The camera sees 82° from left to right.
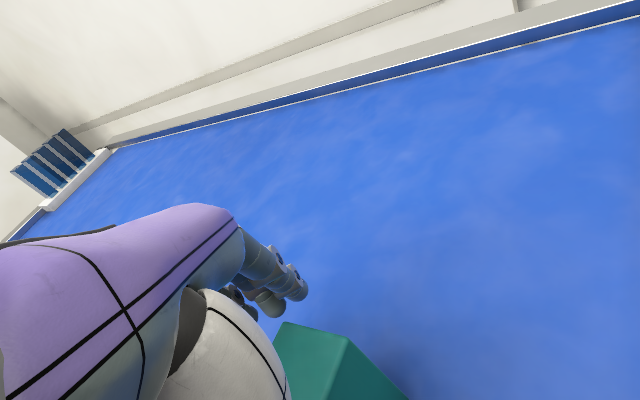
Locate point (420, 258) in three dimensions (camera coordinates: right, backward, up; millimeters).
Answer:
(66, -244, -39)

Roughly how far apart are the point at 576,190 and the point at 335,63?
0.88 metres

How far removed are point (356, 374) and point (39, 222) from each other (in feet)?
2.91

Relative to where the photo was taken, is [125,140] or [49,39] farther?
[49,39]

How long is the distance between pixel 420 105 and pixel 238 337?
33.0cm

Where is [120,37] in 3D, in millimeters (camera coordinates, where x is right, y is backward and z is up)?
(-698, -1299, 569)

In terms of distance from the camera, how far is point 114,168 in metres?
0.79

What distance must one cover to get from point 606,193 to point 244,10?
101.0 centimetres

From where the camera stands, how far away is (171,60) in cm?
128.2

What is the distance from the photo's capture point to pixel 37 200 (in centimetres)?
176.6

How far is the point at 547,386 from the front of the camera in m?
0.17

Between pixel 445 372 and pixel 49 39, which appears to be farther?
pixel 49 39

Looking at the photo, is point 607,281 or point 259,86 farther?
point 259,86

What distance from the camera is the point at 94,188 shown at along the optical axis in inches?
29.81

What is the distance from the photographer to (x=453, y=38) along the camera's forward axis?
39.4cm

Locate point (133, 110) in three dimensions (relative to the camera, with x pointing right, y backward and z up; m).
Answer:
(-0.821, -1.635, 0.394)

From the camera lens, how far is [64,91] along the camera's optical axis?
1.77m

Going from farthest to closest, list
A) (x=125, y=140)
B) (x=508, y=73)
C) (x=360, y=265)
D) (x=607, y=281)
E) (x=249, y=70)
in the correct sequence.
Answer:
(x=249, y=70)
(x=125, y=140)
(x=508, y=73)
(x=360, y=265)
(x=607, y=281)

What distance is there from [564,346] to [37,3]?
1.80 meters

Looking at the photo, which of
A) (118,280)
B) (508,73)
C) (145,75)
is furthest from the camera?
(145,75)

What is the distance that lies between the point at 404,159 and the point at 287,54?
838 mm

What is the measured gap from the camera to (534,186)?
238 millimetres

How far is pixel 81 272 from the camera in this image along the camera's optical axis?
0.06 meters
